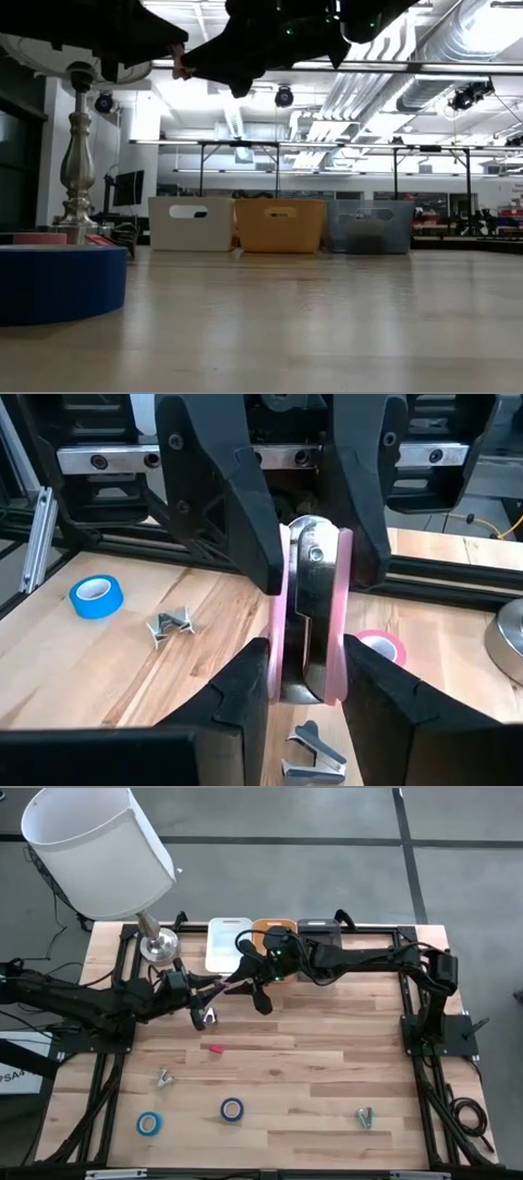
**Is the surface at (x=204, y=564) more remote from the camera than the surface at (x=112, y=498)? Write 1 for yes and 0 for no.**
1

**Could you figure out which of the surface at (x=280, y=462) and the surface at (x=89, y=649) is farther away?**
surface at (x=89, y=649)

**Which one is farther, camera-wise: the surface at (x=1, y=516) or the surface at (x=479, y=434)?**
surface at (x=1, y=516)

**So how far away from us is the surface at (x=312, y=672) in this picture? Measure in millimeters. Number only.**
103

**In the actual world, the surface at (x=1, y=516) is how far from the surface at (x=89, y=649)? Measure in millimeters. Number only.**
407

